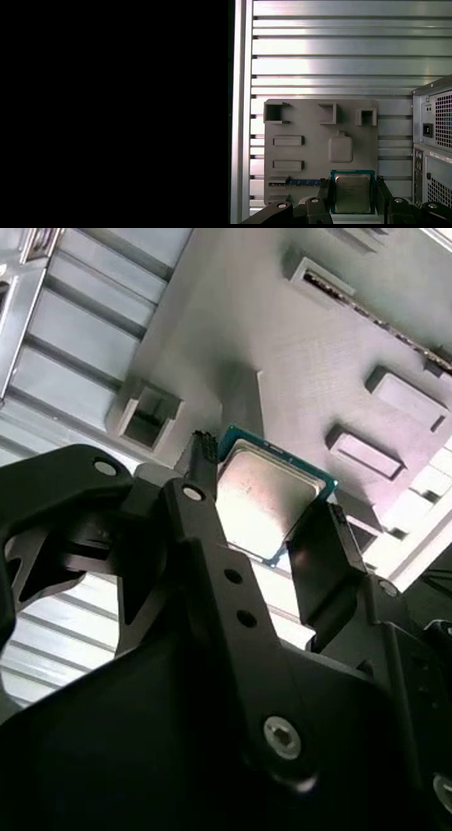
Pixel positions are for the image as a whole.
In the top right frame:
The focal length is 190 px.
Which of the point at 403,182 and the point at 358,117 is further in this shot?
the point at 403,182

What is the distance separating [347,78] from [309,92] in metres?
0.079

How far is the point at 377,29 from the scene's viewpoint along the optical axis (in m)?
0.367

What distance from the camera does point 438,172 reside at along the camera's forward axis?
0.253 meters

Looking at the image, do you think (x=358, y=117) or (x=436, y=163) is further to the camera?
(x=358, y=117)

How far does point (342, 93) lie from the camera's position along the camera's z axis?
0.364 meters

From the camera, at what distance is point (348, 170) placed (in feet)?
0.505

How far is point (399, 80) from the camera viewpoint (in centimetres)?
36.2

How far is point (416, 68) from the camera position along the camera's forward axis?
0.362m

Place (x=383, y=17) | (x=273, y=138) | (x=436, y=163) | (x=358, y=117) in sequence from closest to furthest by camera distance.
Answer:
(x=436, y=163)
(x=358, y=117)
(x=273, y=138)
(x=383, y=17)

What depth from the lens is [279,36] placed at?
1.219 ft

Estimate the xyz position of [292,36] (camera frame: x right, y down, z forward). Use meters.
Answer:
(-0.095, -0.151, 0.371)

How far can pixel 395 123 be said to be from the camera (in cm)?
35.9

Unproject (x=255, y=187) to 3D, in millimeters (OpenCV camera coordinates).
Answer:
(-166, 149, 359)

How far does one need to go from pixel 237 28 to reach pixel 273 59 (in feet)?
0.319

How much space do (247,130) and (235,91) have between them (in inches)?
3.16

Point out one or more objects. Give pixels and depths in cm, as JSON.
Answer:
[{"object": "cpu", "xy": [352, 193], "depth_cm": 14.9}]

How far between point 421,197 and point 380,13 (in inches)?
13.84
